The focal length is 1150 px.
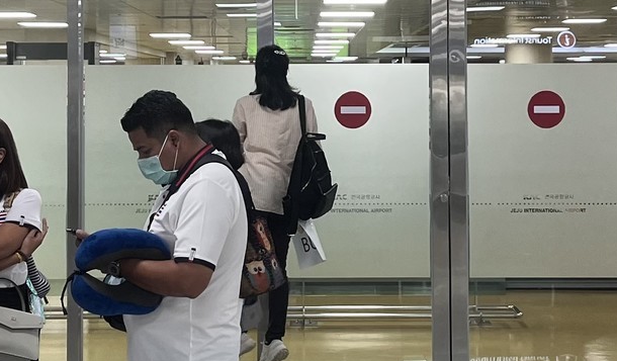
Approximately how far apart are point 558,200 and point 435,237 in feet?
2.71

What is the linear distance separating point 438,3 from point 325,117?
3.31 feet

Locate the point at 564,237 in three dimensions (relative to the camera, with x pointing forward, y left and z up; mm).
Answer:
(7432, -1629, -364)

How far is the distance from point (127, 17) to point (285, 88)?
1375 millimetres

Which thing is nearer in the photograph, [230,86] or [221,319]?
[221,319]

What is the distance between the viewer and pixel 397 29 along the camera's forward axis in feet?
24.2

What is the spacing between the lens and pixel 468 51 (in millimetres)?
7387

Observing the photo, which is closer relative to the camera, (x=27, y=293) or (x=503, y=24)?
(x=27, y=293)

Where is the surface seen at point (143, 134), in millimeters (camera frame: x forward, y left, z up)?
(3510, 508, 140)

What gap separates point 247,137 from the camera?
21.7ft

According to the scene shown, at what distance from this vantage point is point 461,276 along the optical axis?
7.36 metres

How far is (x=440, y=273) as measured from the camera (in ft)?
24.1

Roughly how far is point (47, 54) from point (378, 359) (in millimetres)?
2893

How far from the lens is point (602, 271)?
7.46 metres

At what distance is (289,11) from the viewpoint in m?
7.39

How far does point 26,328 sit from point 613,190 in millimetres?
4738

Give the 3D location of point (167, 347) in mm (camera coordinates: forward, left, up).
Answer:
(3336, 414, -490)

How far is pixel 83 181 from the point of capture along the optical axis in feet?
23.8

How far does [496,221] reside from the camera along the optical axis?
7416 millimetres

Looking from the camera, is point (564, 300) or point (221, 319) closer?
point (221, 319)

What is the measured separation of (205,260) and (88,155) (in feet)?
13.7
